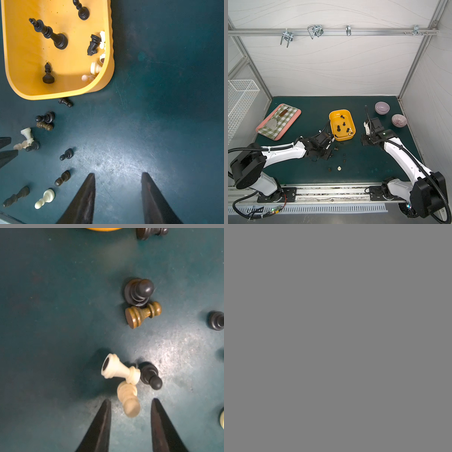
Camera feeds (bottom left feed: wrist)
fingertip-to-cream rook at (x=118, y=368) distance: 3cm.
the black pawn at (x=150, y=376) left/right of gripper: Right.
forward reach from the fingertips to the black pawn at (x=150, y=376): 2cm.
